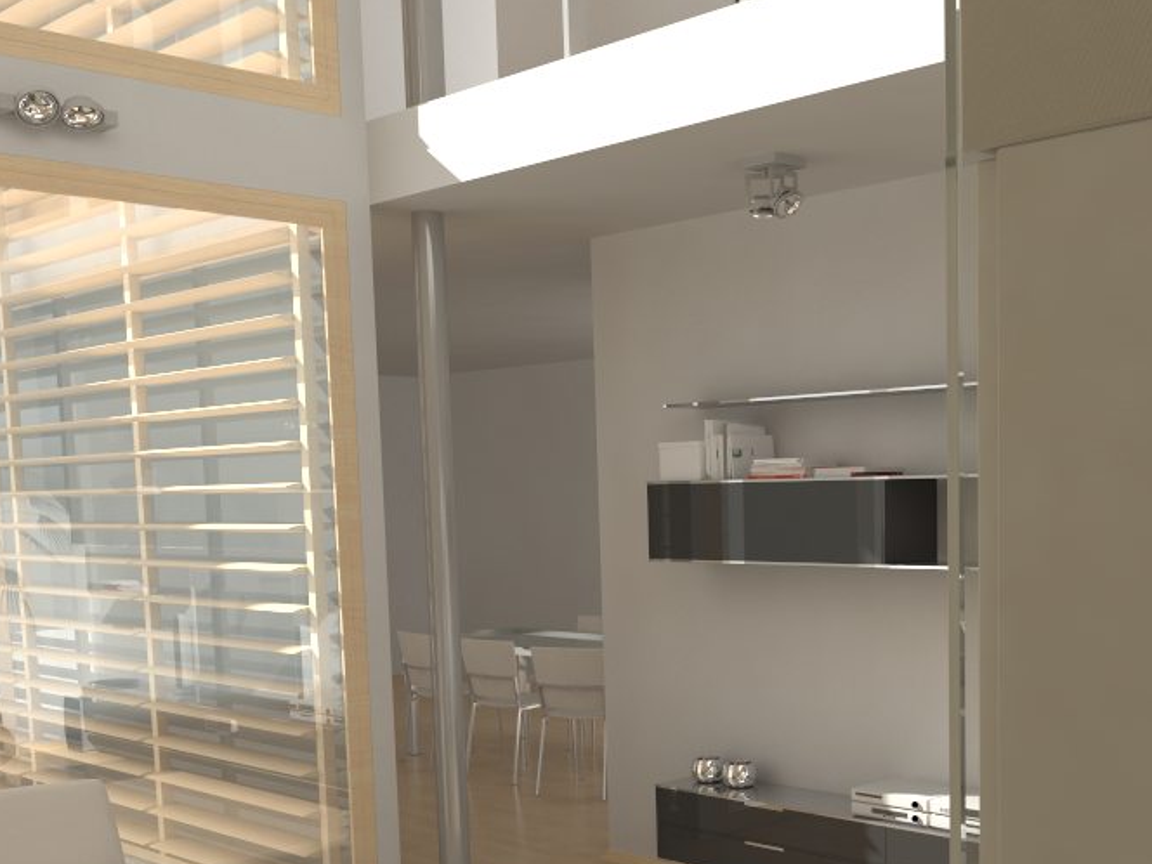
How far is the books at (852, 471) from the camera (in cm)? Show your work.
Edge pixels: (813, 471), (903, 470)
Physical size ≈ 31.8 cm
Apparent size = √((903 - 813)² + (471 - 470)²) = 90 px
Focal length ≈ 1540 px
Depth = focal length · physical size / apparent size = 1540 · 31.8 / 90 = 544.1 cm
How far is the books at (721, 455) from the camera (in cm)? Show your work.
Edge pixels: (719, 418), (719, 480)
Physical size ≈ 23.5 cm
Apparent size = 480 - 418 = 62 px
Depth = focal length · physical size / apparent size = 1540 · 23.5 / 62 = 583.7 cm
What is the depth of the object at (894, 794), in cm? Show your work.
Edge pixels: (851, 789), (946, 801)
Physical size ≈ 33.9 cm
Apparent size = √((946 - 851)² + (801 - 789)²) = 96 px
Depth = focal length · physical size / apparent size = 1540 · 33.9 / 96 = 543.8 cm
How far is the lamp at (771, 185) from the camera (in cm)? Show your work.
Edge pixels: (774, 153), (774, 217)
Physical size ≈ 21.1 cm
Apparent size = 217 - 153 = 64 px
Depth = focal length · physical size / apparent size = 1540 · 21.1 / 64 = 507.7 cm
